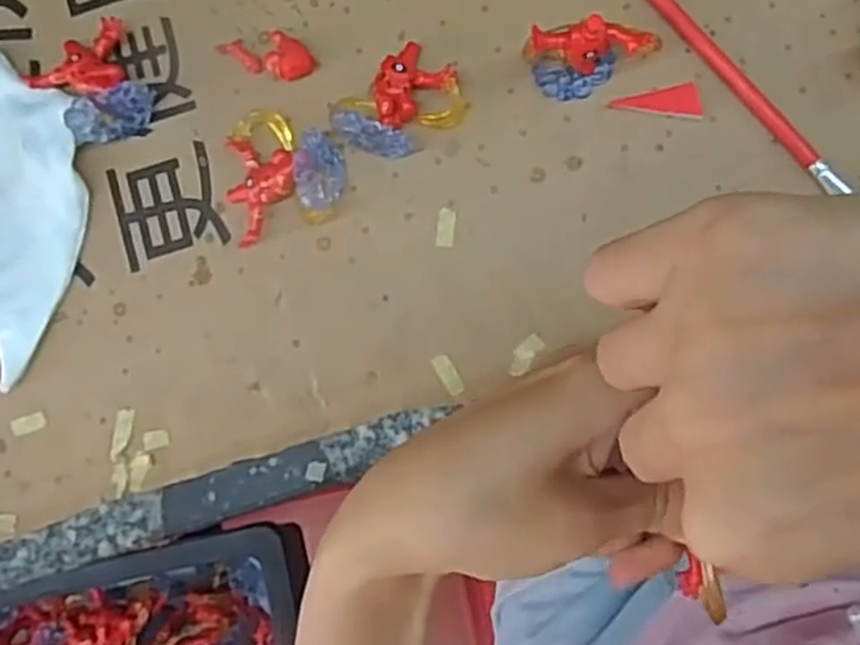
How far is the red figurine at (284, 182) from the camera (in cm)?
35.1
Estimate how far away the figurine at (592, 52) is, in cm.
33.4
